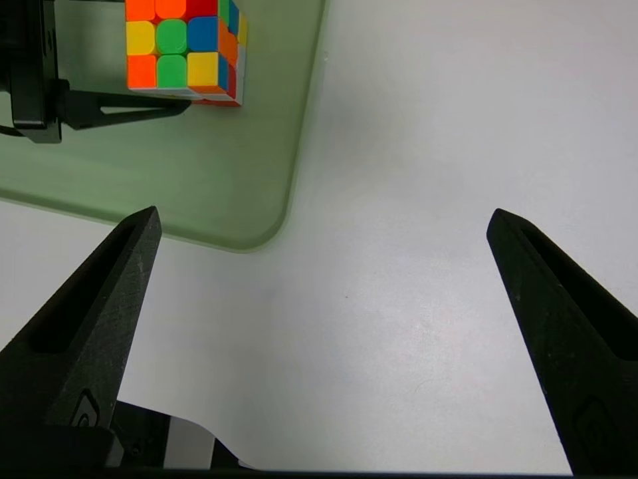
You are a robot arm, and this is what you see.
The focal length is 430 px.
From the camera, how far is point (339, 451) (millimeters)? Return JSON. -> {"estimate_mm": 319}
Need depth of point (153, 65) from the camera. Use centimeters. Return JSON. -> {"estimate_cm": 23.7}
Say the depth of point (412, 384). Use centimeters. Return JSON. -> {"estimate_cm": 30.7}
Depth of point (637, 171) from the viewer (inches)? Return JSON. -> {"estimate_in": 10.9}
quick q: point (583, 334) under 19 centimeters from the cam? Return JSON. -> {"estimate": true}
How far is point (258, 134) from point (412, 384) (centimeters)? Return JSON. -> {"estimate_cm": 20.5}
